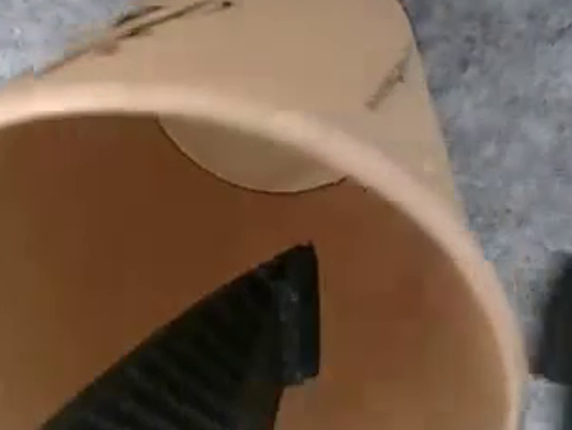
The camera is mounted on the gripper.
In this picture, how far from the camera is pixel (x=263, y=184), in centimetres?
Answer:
18
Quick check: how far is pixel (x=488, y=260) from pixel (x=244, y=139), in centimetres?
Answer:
6
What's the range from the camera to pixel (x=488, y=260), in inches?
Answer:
7
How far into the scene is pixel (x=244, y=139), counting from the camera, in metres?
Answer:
0.18
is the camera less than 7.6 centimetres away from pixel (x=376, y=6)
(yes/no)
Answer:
No.
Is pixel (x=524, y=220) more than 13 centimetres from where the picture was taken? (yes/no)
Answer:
Yes.
